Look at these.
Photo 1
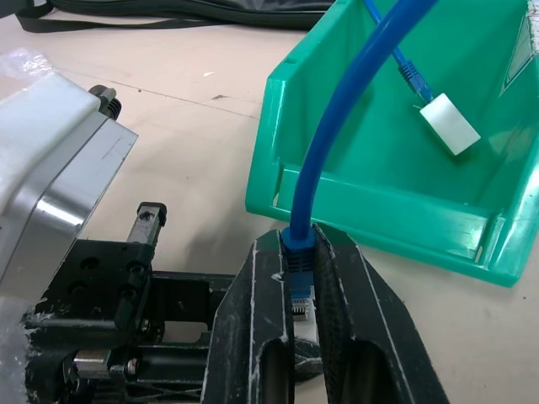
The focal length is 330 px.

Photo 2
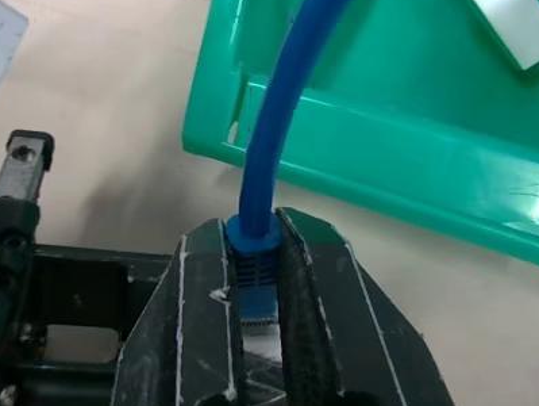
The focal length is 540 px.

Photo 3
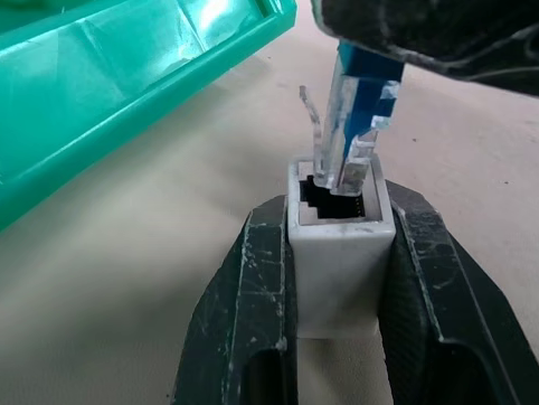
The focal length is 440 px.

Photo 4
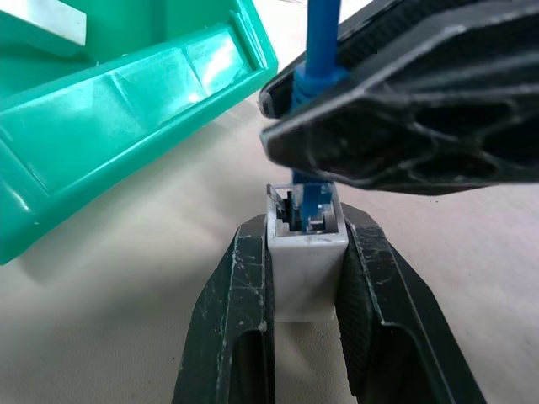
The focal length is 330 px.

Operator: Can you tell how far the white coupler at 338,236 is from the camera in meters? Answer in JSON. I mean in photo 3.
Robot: {"estimate_m": 0.071}
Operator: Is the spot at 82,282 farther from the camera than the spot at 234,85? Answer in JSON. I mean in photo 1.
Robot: {"estimate": false}
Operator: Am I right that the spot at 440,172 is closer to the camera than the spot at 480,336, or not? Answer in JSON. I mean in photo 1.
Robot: {"estimate": false}
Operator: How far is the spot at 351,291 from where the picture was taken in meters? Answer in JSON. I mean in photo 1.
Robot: {"estimate_m": 0.066}
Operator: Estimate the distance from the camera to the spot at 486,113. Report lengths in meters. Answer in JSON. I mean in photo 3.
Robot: {"estimate_m": 0.151}
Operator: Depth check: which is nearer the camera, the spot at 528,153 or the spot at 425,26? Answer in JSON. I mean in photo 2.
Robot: {"estimate": "spot at 528,153"}
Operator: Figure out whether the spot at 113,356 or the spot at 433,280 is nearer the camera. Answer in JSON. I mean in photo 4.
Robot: {"estimate": "spot at 113,356"}
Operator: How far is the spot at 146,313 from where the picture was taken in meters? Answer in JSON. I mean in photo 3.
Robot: {"estimate_m": 0.092}
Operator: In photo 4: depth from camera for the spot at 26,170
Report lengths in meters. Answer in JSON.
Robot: {"estimate_m": 0.066}
